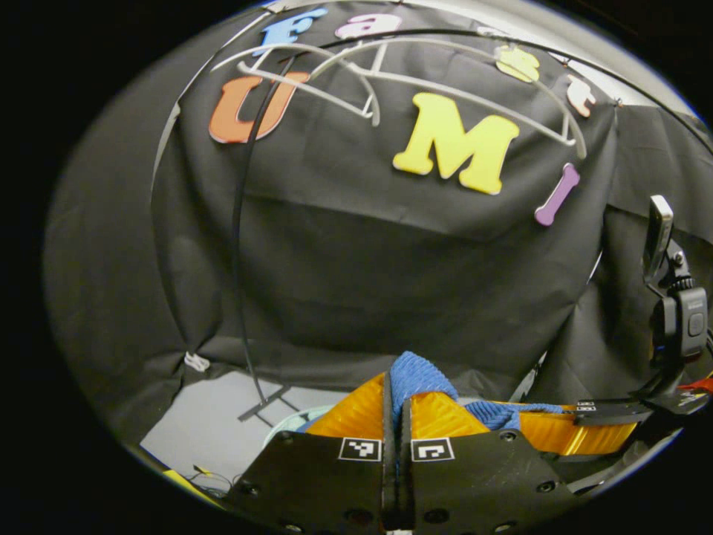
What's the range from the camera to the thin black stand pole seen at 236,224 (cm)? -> ~49.9 centimeters
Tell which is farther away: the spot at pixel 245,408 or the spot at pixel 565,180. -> the spot at pixel 245,408
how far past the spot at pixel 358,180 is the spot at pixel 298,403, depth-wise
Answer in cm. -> ~18.9 centimeters
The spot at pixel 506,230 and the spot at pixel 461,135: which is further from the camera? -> the spot at pixel 506,230
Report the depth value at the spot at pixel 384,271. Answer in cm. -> ~72.0 centimeters
